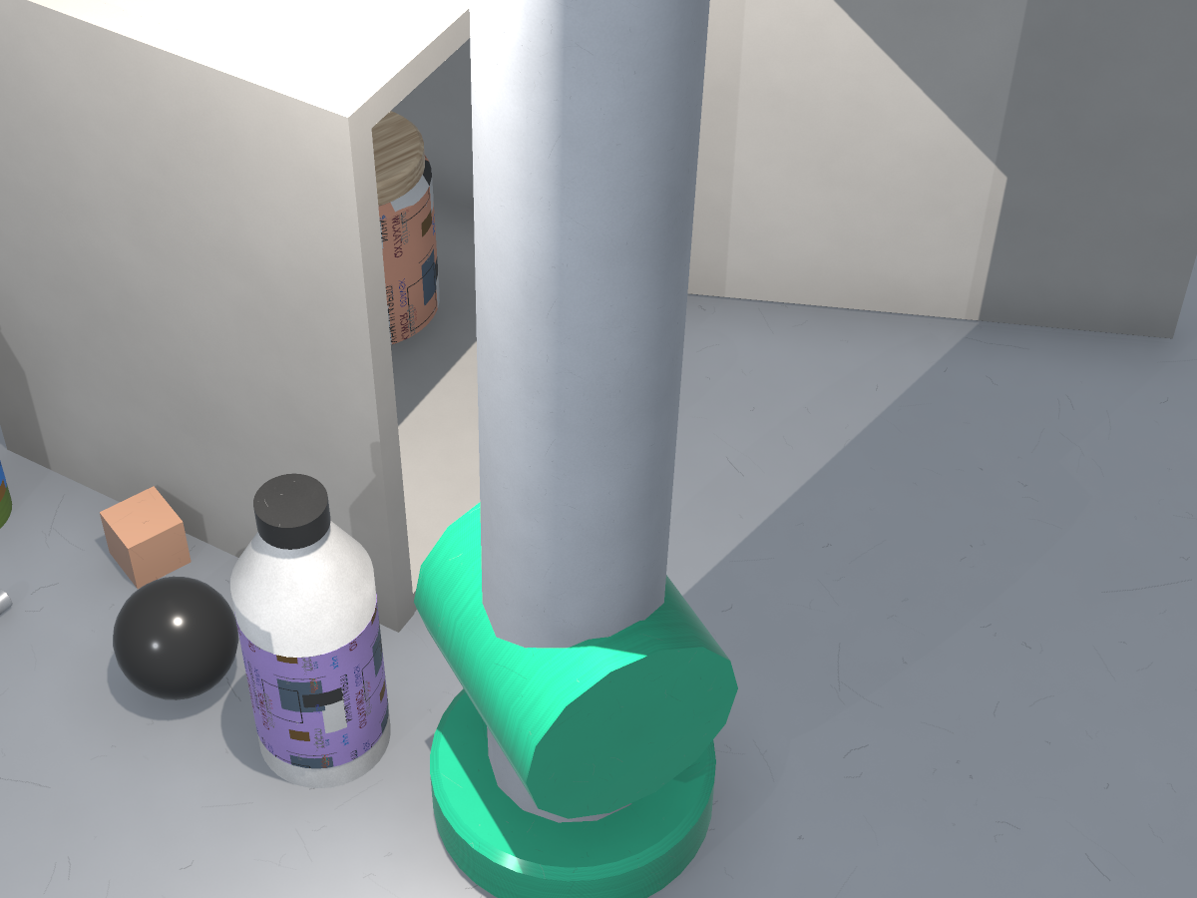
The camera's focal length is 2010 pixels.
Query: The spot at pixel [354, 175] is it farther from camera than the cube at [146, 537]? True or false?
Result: False
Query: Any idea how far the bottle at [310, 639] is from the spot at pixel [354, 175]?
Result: Around 7.6 inches
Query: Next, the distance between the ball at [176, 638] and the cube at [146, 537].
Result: Around 3.4 inches
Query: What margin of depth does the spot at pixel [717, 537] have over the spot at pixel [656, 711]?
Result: Around 8.8 inches
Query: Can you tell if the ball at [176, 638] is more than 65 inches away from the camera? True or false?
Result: False
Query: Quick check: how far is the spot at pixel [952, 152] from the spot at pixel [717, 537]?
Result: Around 9.3 inches
